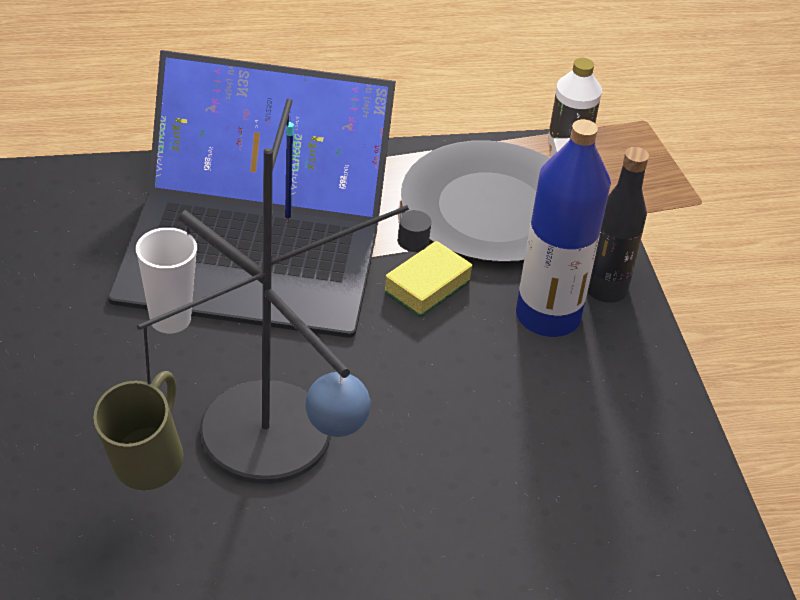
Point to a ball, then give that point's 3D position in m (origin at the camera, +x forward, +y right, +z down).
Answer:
[337,405], at (1.478, -0.063, 0.106)

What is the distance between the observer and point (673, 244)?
120.16 inches

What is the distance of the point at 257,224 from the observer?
2030 mm

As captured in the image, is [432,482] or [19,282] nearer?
[432,482]

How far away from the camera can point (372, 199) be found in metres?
2.04

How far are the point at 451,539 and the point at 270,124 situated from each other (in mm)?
664

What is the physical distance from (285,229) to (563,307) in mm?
406

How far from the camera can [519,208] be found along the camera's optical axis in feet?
6.91

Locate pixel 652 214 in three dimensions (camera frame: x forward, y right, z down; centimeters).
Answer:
(311.7, 53.5, -18.1)

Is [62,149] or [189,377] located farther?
[62,149]

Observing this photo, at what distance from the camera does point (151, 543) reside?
1650 millimetres

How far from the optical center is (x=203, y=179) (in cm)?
205.0

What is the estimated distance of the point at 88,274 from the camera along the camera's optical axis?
6.411 ft

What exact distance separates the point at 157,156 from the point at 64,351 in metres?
0.34

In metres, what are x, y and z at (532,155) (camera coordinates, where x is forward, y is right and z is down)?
(2.174, 0.196, -0.214)

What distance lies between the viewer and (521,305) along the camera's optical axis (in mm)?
1929

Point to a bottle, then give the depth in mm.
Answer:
[563,235], 1808 mm

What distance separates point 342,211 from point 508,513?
539mm

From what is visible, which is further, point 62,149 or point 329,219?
point 62,149
